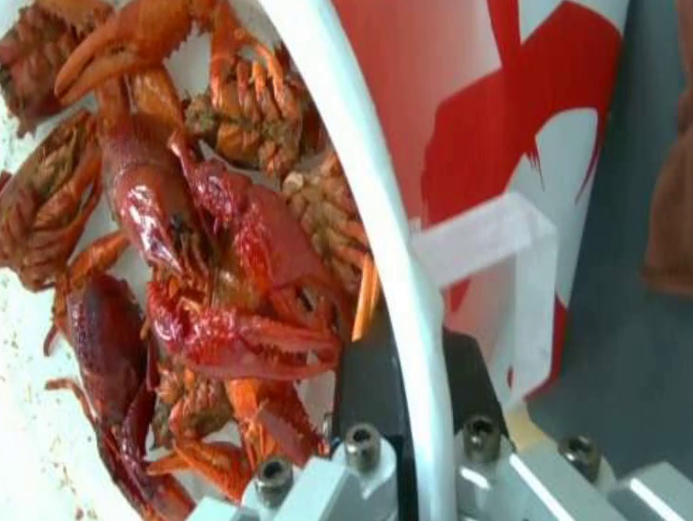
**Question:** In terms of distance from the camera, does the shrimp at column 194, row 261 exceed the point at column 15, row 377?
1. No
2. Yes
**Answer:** 1

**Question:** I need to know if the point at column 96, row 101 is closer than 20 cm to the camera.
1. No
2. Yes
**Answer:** 2

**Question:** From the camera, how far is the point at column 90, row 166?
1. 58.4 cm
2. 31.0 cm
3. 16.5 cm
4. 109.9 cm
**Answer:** 3

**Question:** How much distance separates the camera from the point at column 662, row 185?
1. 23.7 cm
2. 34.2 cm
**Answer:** 2

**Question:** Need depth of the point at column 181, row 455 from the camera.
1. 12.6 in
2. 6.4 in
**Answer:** 2

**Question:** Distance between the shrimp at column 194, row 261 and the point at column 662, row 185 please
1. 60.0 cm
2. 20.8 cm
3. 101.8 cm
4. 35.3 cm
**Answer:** 4

